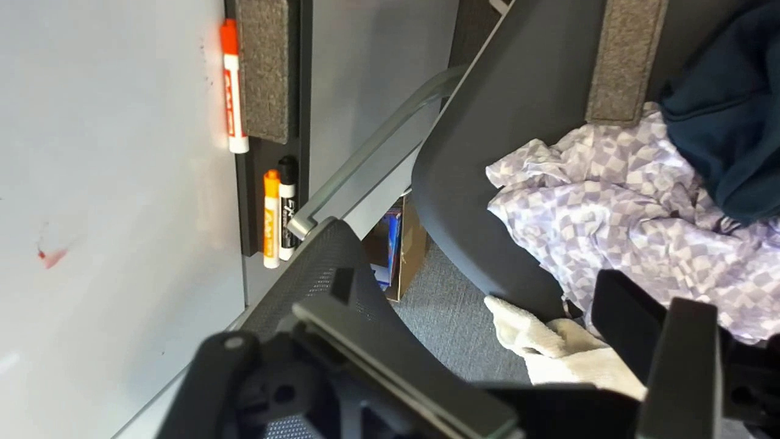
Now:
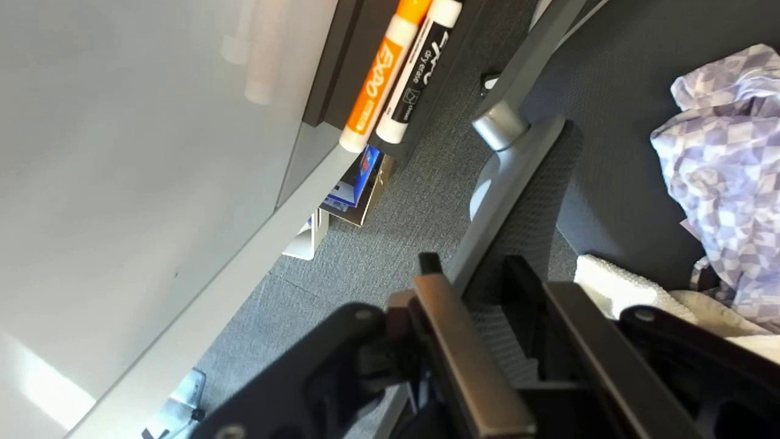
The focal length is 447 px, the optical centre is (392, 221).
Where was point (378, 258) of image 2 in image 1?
[435, 326]
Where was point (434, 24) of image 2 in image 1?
[281, 198]
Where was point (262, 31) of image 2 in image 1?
[176, 234]
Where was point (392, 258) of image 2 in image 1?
[446, 326]
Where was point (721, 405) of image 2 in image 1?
on the gripper
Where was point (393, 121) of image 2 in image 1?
[282, 248]
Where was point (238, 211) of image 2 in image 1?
[206, 315]
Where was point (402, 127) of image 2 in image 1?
[289, 250]
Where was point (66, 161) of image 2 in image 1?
[84, 314]
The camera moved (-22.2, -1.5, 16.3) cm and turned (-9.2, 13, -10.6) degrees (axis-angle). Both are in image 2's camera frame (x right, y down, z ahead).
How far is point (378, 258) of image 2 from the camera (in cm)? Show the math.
Same point in image 1: (435, 326)
Lens distortion: small
Corrected for the turn = (435, 326) rotated by (9.2, -13, 10.6) degrees = (320, 250)
Shift in x = 320 - 378 = -58 px
Pixels from centre = 320 - 392 = -72 px
Depth = (focal length · move right - pixels from centre · move ahead) / shift = (447 · (-22.2) - (-72) · 16.3) / (-58) = (-9923.4 - (-1173.6)) / (-58) = -8749.8 / (-58) = 150.9 cm
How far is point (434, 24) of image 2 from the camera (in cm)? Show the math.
Same point in image 1: (281, 198)
Lens distortion: small
Corrected for the turn = (281, 198) rotated by (9.2, -13, 10.6) degrees = (175, 87)
Shift in x = 175 - 434 = -259 px
Pixels from centre = 175 - 392 = -217 px
Depth = (focal length · move right - pixels from centre · move ahead) / shift = (447 · (-22.2) - (-217) · 16.3) / (-259) = (-9923.4 - (-3537.1)) / (-259) = -6386.3 / (-259) = 24.7 cm
